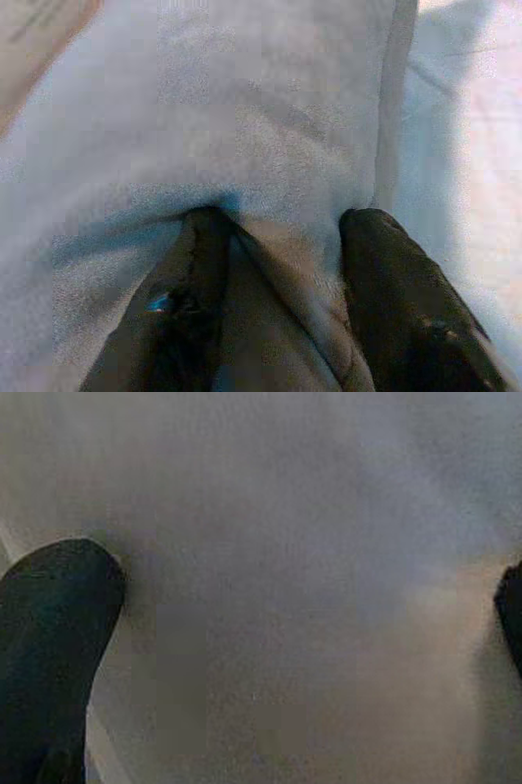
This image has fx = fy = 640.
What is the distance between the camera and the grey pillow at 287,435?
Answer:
About 98mm
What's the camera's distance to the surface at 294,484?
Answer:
About 97mm
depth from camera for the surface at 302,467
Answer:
About 97mm
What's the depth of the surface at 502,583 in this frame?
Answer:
About 95mm
